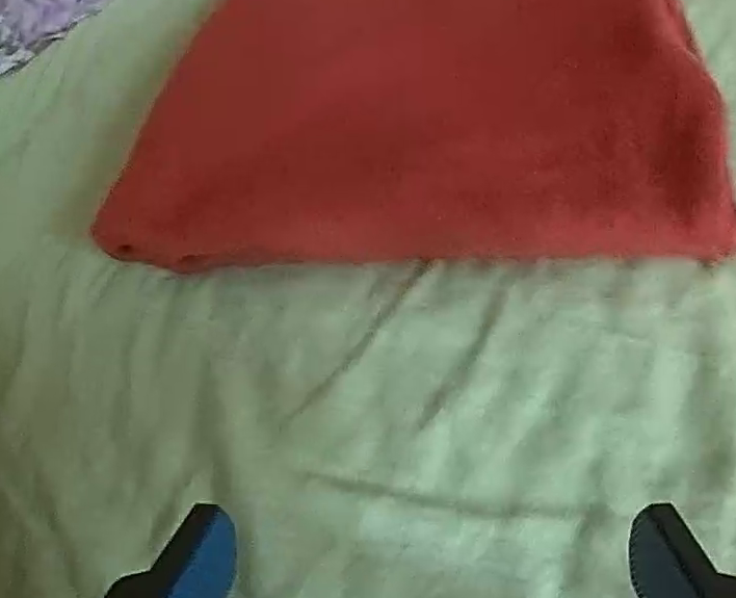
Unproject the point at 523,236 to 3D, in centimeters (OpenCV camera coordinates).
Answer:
(4.6, -1.9, 18.5)

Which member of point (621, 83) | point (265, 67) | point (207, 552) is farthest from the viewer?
point (265, 67)

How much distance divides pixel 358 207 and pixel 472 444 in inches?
3.26

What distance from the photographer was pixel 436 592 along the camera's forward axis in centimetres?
15.2

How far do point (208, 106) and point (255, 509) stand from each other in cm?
17.2

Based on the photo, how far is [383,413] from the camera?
18.8 cm

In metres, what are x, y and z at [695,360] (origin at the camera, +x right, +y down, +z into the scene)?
(0.094, 0.017, 0.166)

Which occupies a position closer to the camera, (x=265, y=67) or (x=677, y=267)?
(x=677, y=267)

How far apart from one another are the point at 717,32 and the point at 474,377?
0.203 meters

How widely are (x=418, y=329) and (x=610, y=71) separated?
10.8cm

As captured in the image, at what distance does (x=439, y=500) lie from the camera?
0.167 metres

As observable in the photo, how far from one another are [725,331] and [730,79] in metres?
0.127

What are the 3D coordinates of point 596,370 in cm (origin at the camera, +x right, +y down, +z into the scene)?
(6.5, 2.0, 17.5)

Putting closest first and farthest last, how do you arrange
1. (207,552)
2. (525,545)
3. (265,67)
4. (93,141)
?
(207,552), (525,545), (265,67), (93,141)

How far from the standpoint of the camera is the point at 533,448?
0.167 m

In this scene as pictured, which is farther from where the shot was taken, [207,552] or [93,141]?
[93,141]

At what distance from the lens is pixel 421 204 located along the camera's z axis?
0.645 ft

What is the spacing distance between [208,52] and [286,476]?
0.216 metres

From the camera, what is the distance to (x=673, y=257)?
187mm

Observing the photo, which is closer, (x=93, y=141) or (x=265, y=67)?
(x=265, y=67)

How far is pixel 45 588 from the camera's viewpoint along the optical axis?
0.184m

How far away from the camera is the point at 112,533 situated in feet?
0.623

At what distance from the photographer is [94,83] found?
392mm
